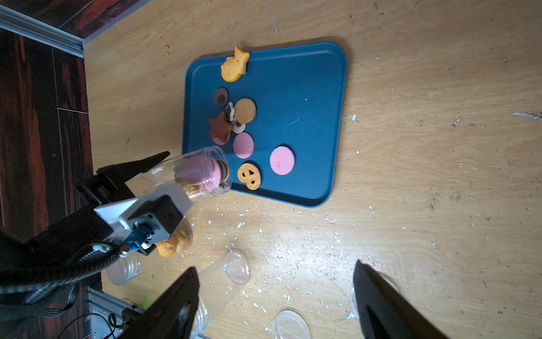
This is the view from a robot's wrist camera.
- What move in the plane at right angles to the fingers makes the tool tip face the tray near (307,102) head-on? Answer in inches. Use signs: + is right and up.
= 1.9, 1.7
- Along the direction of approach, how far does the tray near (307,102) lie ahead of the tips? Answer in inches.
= 9.2
